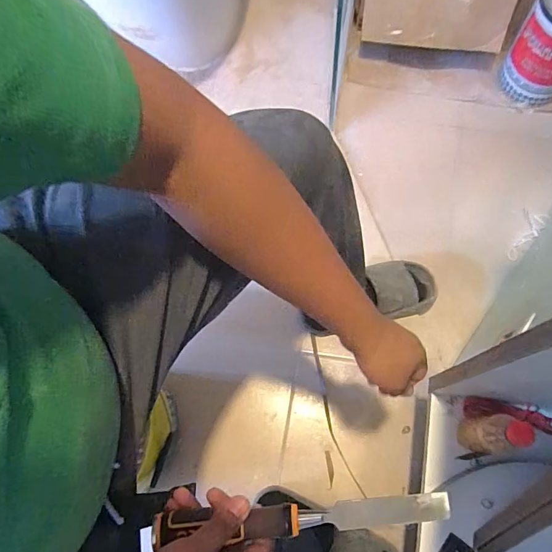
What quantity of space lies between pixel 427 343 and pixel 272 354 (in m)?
0.33

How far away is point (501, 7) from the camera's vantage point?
0.96 metres

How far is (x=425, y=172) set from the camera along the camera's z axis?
1036mm

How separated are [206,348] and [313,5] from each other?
0.90 metres

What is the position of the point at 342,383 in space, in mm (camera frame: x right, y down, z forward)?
(136, 221, 823)

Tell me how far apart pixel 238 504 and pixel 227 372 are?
1.590 ft

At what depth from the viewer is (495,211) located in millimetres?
955

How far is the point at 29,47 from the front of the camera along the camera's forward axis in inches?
8.50

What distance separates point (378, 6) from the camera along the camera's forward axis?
3.451 ft

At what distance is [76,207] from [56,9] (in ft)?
0.64

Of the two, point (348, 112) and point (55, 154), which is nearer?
point (55, 154)

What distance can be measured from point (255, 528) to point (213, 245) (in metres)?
0.26

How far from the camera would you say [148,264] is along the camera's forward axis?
404 millimetres

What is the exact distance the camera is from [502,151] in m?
1.02

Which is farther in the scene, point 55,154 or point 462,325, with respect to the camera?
point 462,325

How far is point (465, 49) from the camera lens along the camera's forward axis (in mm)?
1032

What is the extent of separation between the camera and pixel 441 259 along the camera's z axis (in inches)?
36.18

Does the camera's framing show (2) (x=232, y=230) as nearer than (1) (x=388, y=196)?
Yes

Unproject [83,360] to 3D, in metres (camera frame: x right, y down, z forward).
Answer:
(-0.143, 0.066, 0.324)

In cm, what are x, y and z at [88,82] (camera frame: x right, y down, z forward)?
(-9.4, -9.6, 24.0)

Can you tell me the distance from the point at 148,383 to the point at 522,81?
1.09 meters

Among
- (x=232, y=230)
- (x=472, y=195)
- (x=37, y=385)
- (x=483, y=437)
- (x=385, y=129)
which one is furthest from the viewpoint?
(x=385, y=129)

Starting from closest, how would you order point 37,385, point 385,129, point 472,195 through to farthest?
point 37,385
point 472,195
point 385,129
